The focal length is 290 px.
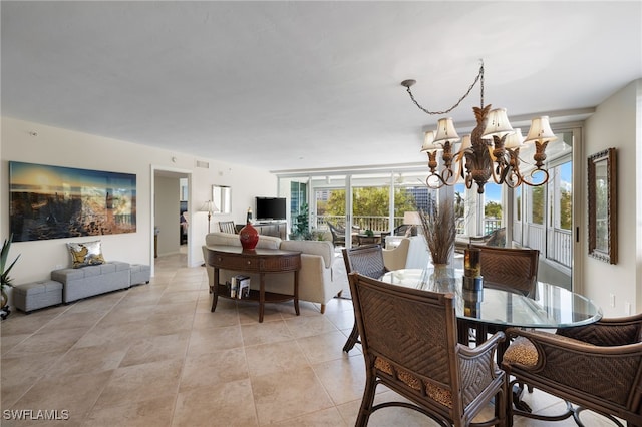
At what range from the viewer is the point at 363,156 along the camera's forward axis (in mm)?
6434

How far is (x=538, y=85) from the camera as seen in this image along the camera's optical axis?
2.65 metres

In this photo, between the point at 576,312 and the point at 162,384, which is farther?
the point at 162,384

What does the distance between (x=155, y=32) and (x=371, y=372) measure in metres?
2.44

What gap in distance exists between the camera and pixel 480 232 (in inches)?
206

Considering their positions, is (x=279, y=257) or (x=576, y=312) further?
(x=279, y=257)

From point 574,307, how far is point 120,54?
350 cm

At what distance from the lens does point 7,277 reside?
3.58 metres

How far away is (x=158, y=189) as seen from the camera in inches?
308

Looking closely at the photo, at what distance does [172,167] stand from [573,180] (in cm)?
644

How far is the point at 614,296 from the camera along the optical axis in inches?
112

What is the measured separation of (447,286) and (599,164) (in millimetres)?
2401

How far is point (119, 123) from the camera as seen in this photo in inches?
152

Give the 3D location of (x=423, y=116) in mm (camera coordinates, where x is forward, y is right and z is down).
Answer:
(3588, 1270, -1196)

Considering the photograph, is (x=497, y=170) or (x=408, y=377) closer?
(x=408, y=377)

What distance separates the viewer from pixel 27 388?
2.08 metres

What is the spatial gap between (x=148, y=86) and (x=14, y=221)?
8.95ft

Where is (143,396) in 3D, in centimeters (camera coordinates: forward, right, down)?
(201, -122, 127)

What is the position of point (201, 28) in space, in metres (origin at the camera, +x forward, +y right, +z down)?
(1.81, -0.75, -1.16)

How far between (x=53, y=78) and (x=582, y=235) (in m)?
5.72

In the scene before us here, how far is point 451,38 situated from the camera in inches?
74.2

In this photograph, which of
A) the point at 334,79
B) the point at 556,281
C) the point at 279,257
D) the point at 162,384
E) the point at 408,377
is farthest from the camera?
the point at 556,281

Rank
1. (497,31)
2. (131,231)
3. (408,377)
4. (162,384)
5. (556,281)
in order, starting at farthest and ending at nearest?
(131,231) > (556,281) > (162,384) > (497,31) > (408,377)
